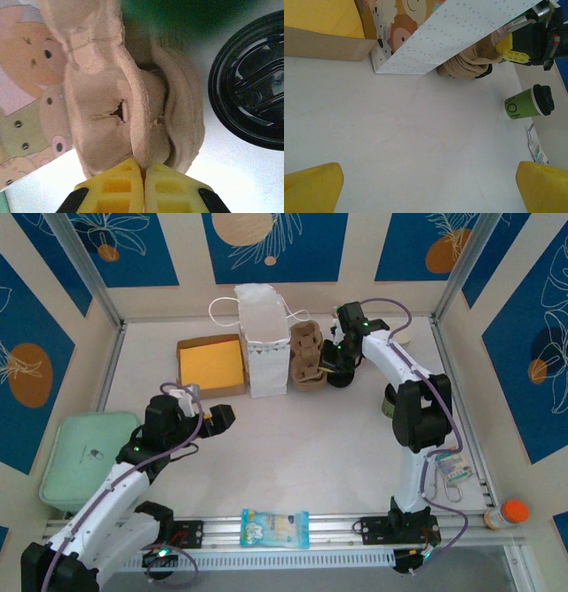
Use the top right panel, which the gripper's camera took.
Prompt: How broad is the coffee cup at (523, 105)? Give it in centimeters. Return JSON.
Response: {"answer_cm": 7.6}

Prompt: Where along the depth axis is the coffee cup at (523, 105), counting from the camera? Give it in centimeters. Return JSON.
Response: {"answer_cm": 47.7}

